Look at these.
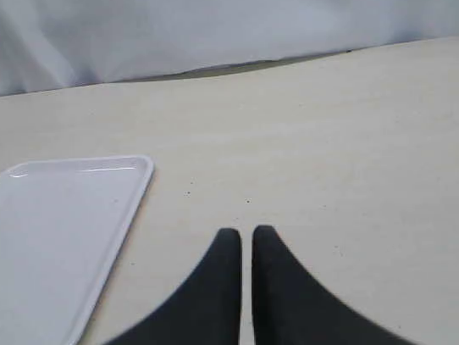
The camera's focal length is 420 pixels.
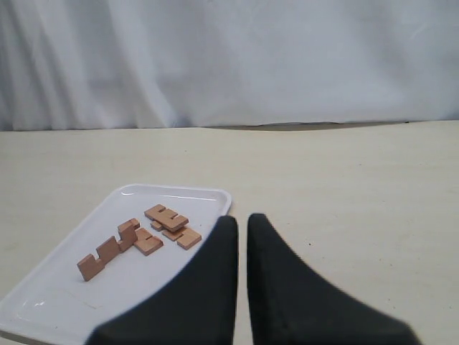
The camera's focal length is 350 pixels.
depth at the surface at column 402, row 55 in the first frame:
25 inches
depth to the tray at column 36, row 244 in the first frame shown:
16 inches
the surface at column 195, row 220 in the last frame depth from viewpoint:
19 inches
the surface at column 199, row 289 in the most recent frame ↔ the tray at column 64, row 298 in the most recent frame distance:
15 inches
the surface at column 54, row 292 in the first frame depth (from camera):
14 inches
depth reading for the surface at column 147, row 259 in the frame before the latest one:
15 inches
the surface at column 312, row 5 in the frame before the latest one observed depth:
25 inches
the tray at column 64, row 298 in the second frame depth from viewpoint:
15 inches
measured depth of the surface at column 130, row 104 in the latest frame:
31 inches
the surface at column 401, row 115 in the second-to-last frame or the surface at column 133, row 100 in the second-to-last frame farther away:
the surface at column 133, row 100 in the second-to-last frame
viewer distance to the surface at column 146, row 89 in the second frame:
29 inches
